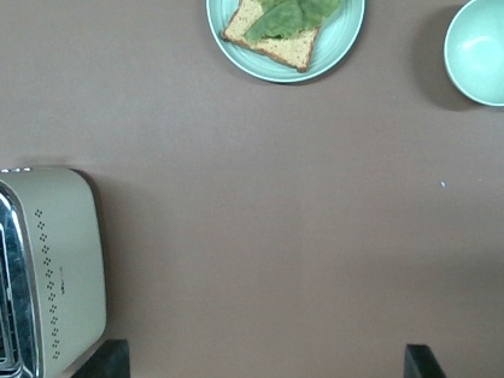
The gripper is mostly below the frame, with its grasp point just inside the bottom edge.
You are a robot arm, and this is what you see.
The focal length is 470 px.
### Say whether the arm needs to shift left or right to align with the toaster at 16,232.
left

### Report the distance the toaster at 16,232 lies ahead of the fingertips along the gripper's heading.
30.6 centimetres

